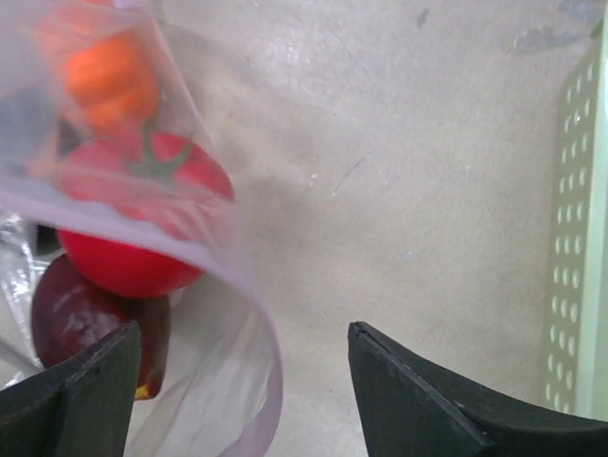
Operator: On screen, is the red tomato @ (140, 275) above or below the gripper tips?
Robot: The red tomato @ (140, 275) appears above the gripper tips in the shot.
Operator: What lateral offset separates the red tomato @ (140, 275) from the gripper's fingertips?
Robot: About 4.6 centimeters left.
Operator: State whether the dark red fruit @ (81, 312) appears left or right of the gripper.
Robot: Left, that's it.
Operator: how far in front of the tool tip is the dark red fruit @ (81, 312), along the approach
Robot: Something like 4.5 centimeters.
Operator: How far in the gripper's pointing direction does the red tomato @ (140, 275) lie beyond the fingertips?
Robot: Around 5.0 centimeters to go.
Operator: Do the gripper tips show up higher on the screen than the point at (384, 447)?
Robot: Yes.
